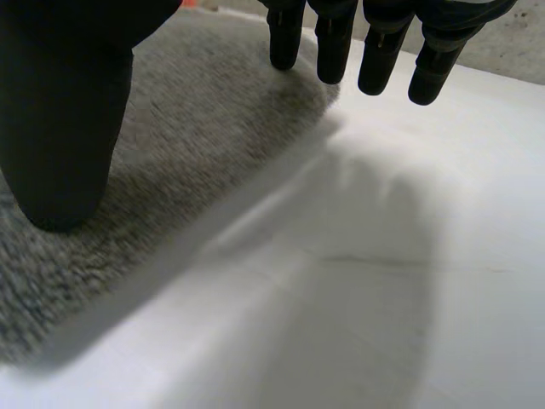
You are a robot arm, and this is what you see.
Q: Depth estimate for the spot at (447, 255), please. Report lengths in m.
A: approximately 0.150 metres
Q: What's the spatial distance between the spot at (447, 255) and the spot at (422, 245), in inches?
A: approximately 0.4 inches
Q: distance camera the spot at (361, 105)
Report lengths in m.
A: approximately 0.294 metres
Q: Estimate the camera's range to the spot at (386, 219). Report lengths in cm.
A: approximately 16.7 centimetres
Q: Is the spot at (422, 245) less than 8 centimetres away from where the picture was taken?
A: nope
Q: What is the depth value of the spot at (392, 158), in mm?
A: approximately 219 millimetres
